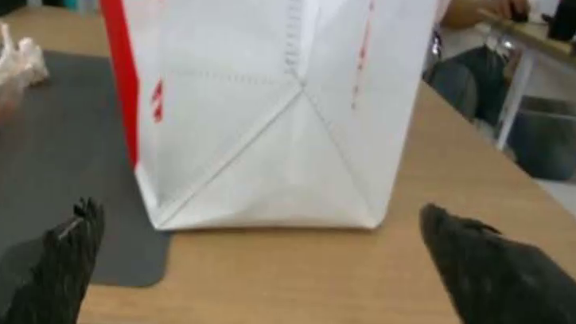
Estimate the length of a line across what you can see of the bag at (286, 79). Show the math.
True size ~ 23.4 cm
Opposite edges: (116, 79), (418, 79)
Size in the image = 418 - 116 = 302 px
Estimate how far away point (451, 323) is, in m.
0.268
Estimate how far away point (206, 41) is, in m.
0.262
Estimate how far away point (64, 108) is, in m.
0.445
